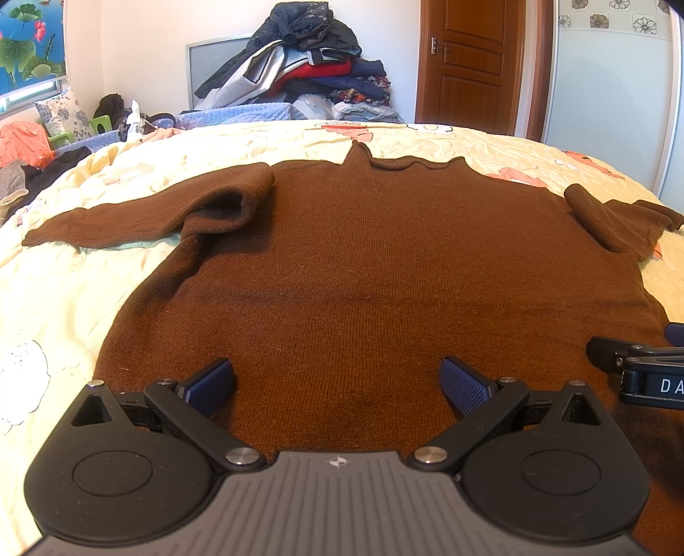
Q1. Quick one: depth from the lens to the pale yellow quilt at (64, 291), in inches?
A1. The camera is 7.3 inches from the pale yellow quilt at (64, 291).

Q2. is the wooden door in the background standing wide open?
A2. no, it looks shut.

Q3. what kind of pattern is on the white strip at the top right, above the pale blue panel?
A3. small flower designs

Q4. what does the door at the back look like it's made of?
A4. wood

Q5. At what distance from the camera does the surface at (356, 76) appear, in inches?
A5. Maybe 69.0 inches.

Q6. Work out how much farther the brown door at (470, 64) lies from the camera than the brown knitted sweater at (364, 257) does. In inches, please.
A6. Around 67.2 inches, I think.

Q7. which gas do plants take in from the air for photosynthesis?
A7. carbon dioxide

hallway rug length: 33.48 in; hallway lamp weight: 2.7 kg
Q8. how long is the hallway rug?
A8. 33.48 in

